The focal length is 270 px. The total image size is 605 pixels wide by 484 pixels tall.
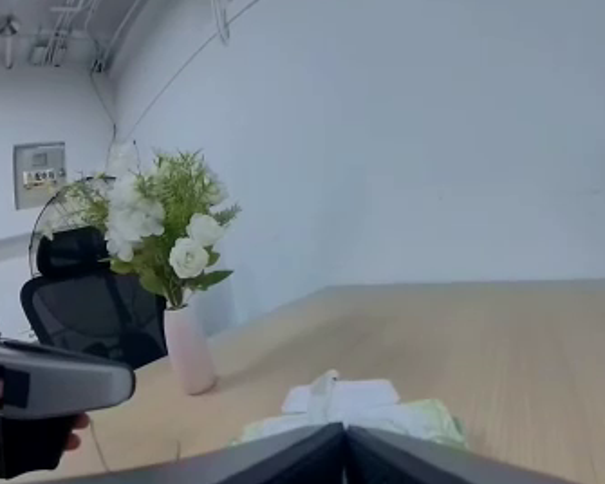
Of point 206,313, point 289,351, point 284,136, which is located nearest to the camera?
point 289,351

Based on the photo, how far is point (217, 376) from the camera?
0.393m

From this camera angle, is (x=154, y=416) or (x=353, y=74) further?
(x=353, y=74)

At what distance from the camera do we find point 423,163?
2.476ft

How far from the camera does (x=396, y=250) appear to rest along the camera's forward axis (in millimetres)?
835

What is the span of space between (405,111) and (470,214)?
0.369m

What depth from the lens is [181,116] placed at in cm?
155.4

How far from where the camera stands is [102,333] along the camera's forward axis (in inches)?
32.32

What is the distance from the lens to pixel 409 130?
0.774 meters

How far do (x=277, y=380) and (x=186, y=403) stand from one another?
0.128 metres

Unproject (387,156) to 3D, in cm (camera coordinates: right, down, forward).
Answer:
(25.6, -27.6, 82.7)

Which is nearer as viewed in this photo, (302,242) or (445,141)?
(445,141)

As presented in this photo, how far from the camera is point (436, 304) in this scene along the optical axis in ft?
1.739

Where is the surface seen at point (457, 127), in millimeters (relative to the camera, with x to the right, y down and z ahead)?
(418, -341, 680)

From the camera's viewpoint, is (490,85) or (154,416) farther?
(490,85)

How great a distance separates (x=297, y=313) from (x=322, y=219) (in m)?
0.428

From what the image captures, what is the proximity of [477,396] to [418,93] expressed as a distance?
82.6cm

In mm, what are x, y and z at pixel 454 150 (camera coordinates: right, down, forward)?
(414, -274, 693)

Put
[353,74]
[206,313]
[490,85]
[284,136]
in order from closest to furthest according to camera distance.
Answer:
[490,85]
[353,74]
[284,136]
[206,313]

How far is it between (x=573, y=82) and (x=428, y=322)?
736mm

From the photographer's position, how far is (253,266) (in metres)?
1.289

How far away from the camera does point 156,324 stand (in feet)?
3.057

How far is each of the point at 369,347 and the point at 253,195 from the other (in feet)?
3.173
